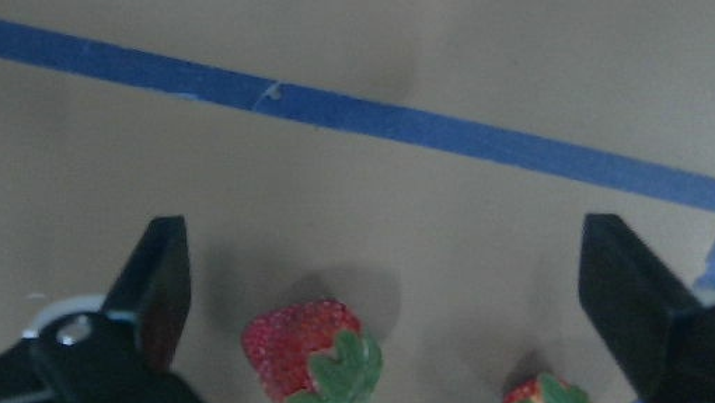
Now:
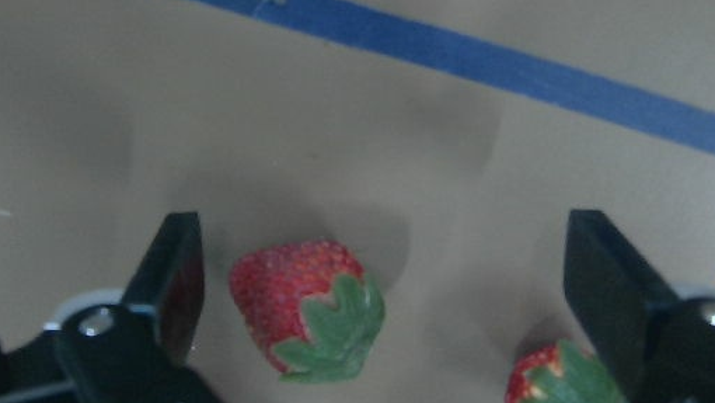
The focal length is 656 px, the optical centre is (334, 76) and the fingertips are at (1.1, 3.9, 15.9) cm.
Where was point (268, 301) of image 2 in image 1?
[279, 359]
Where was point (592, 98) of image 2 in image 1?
[547, 159]
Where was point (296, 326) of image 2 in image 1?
[305, 380]
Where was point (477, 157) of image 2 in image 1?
[455, 215]
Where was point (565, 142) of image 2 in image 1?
[529, 197]
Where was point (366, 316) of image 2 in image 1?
[366, 366]
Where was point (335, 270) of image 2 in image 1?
[336, 327]
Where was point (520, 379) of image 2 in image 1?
out of view
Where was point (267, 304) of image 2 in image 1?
[277, 361]
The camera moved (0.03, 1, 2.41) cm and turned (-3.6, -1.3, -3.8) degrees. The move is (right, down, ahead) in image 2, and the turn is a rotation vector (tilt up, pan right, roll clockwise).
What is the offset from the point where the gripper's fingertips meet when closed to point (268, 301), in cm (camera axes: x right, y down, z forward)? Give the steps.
Same point in image 1: (279, 359)
Lens distortion: small
Without the rotation = (279, 359) rotated by (3.6, 1.3, 3.8) degrees = (278, 307)
Parallax in x = 278 − 268 = 10 px
Pixels from centre = 278 − 334 = -56 px
Depth = (focal length × move right − pixels from centre × move ahead) ÷ parallax = (656 × 0.03 − (-56) × 2.41) ÷ 10 = (19.68 − (-134.96)) ÷ 10 = 154.64 ÷ 10 = 15.5 cm
Right of the camera = (x − centre x) × depth ÷ focal length = (268 − 334) × 15.5 ÷ 656 = -1.6 cm
Down from the camera = (y − centre y) × depth ÷ focal length = (301 − 76) × 15.5 ÷ 656 = 5.3 cm
From the fingertips = (right, down, depth) − fingertips = (-1.6, 5.3, 15.5) − (1.1, 3.9, 15.9) = (-2.7, 1.4, -0.4) cm
Between the fingers? maybe
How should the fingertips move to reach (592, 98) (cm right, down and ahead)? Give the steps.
Same point in image 1: (547, 159)
Lens distortion: small
Without the rotation = (547, 159) rotated by (3.6, 1.3, 3.8) degrees = (557, 132)
Parallax in x = 557 − 592 = -35 px
Pixels from centre = 557 − 334 = 223 px
Depth = (focal length × move right − pixels from centre × move ahead) ÷ parallax = (656 × 0.03 − 223 × 2.41) ÷ (-35) = (19.68 − 537.43) ÷ (-35) = -517.75 ÷ (-35) = 14.8 cm
Right of the camera = (x − centre x) × depth ÷ focal length = (592 − 334) × 14.8 ÷ 656 = 5.8 cm
Down from the camera = (y − centre y) × depth ÷ focal length = (98 − 76) × 14.8 ÷ 656 = 0.5 cm
From the fingertips = (right, down, depth) − fingertips = (5.8, 0.5, 14.8) − (1.1, 3.9, 15.9) = (4.7, -3.4, -1.1) cm
Between the fingers? no
